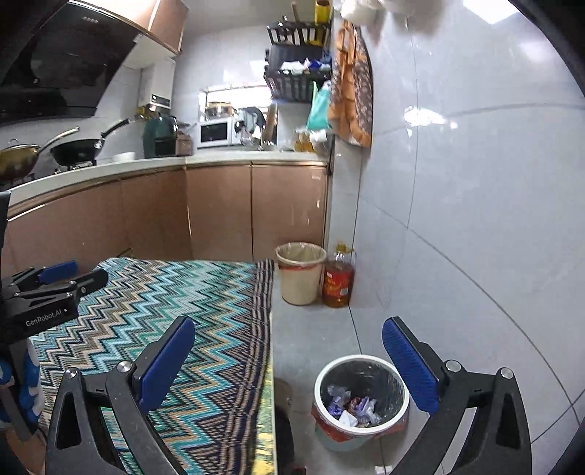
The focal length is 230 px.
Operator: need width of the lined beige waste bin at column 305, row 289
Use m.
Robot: About 0.214m.
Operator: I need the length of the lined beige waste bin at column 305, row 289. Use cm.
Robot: 36.0cm or so.
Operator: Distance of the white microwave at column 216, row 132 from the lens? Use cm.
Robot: That's 163.9cm.
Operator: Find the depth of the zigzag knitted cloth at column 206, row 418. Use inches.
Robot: Its depth is about 8.4in.
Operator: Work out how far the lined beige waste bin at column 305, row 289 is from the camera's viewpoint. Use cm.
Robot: The camera is 117.0cm from the lined beige waste bin at column 305, row 289.
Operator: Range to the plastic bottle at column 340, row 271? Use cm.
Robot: The plastic bottle at column 340, row 271 sits about 113.2cm away.
